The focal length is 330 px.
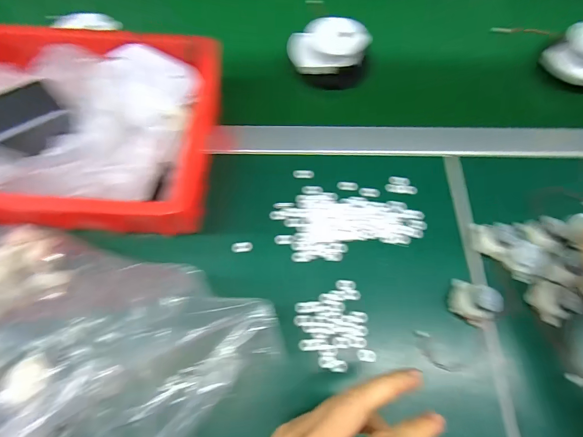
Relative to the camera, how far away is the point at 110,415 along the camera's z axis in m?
0.218

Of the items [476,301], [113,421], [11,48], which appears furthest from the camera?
[11,48]

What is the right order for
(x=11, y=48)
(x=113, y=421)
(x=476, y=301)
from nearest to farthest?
1. (x=113, y=421)
2. (x=476, y=301)
3. (x=11, y=48)

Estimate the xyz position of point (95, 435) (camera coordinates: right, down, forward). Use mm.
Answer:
(-126, 140, 212)

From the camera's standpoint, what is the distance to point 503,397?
305mm

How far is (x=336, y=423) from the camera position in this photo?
199 mm

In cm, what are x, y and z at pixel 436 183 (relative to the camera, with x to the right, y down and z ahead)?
(17.5, -4.2, 40.0)

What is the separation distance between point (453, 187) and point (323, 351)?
0.792 ft

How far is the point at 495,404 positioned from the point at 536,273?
0.134 metres

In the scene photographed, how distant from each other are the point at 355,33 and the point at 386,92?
0.315m

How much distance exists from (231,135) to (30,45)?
9.06 inches

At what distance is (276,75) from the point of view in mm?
457

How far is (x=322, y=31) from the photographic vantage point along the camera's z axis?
1.359 ft

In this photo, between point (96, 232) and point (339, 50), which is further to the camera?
point (339, 50)

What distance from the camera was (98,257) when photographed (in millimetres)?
333

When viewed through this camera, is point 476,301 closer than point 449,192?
Yes

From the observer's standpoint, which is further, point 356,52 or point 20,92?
point 356,52

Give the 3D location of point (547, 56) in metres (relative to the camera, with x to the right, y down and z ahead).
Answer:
(0.345, -0.218, 0.444)

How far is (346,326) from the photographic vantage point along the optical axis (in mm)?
323

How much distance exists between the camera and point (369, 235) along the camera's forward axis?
360mm

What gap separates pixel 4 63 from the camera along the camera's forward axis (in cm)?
35.2

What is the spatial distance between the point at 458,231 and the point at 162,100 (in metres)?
0.362

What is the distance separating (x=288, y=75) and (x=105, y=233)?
0.308 m
